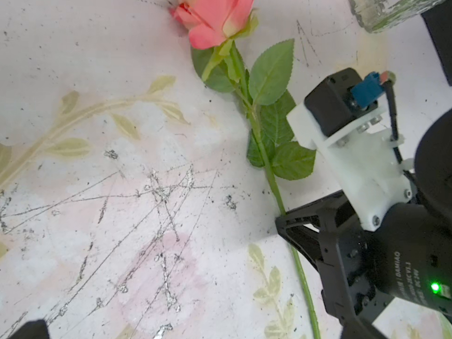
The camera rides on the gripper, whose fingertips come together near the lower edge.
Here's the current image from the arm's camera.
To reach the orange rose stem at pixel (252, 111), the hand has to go right.
